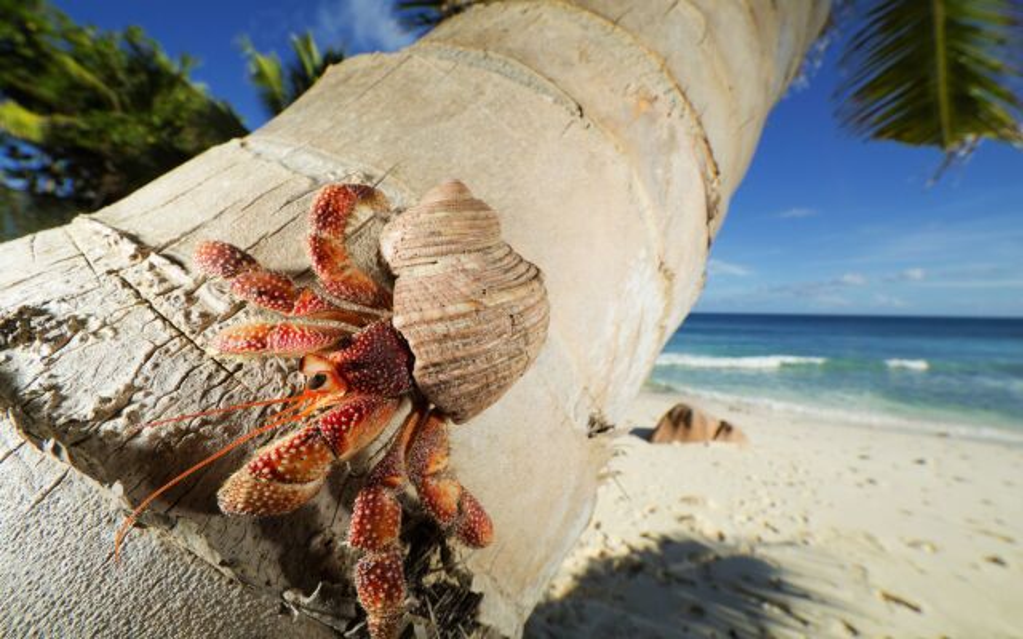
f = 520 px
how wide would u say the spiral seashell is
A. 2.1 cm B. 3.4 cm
B

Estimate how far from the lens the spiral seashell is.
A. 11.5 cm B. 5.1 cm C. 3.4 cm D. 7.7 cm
A

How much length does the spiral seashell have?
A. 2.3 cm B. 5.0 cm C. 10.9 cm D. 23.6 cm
B

